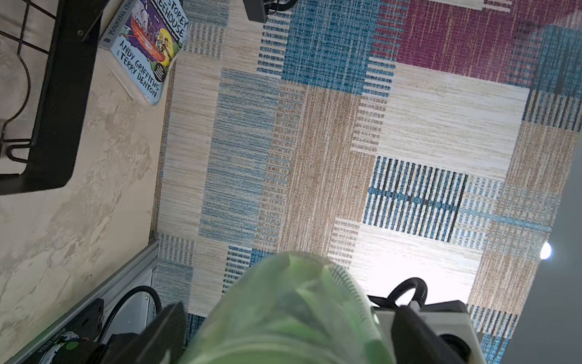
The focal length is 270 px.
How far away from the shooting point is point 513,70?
0.60 meters

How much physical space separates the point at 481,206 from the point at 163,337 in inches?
29.97

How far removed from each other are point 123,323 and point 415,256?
2.266 ft

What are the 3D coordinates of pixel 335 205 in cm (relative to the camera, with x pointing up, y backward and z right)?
(-5.2, -68.1, 10.8)

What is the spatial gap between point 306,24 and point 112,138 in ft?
1.50

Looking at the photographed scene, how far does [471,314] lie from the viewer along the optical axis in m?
0.72

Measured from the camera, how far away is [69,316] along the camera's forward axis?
43.5 cm

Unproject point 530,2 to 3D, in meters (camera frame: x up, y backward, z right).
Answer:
(0.370, -0.578, 0.525)

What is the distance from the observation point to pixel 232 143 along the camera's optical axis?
26.24 inches

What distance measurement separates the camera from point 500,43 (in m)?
0.59

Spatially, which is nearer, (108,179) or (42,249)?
(42,249)

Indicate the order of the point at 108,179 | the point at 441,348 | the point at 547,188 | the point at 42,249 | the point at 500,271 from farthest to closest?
1. the point at 500,271
2. the point at 547,188
3. the point at 108,179
4. the point at 42,249
5. the point at 441,348

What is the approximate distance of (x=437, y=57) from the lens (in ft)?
1.99

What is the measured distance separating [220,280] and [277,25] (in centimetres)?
61.3

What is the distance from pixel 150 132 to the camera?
1.855ft

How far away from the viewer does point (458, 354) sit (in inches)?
6.94

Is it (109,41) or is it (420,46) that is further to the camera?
(420,46)

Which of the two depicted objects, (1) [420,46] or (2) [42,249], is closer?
(2) [42,249]

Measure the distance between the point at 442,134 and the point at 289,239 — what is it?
1.440 ft

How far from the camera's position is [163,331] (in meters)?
0.08

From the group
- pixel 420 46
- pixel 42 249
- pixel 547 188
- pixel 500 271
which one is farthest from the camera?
pixel 500 271

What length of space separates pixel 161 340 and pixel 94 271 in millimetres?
511

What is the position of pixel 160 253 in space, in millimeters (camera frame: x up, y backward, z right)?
(-174, -728, -342)
